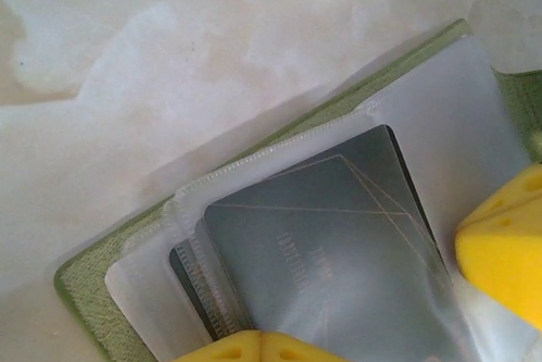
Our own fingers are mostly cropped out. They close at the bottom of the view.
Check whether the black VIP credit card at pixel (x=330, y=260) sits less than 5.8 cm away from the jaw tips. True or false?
true

